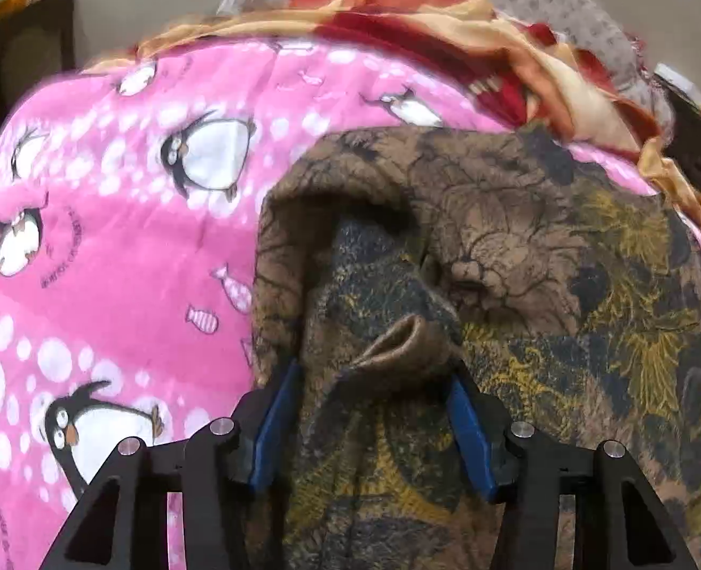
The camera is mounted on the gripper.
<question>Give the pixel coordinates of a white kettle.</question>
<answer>Not in frame.</answer>
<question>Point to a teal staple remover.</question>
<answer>Can't see any teal staple remover.</answer>
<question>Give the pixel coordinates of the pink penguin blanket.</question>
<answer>(107,258)</answer>
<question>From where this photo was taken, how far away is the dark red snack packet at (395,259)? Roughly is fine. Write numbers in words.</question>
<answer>Not in this picture.</answer>
